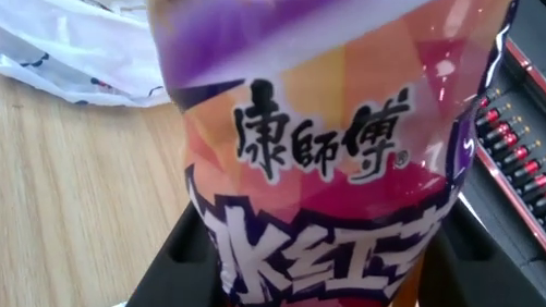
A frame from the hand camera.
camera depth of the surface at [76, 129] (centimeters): 23.8
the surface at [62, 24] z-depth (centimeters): 22.3
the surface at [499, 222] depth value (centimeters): 150.2
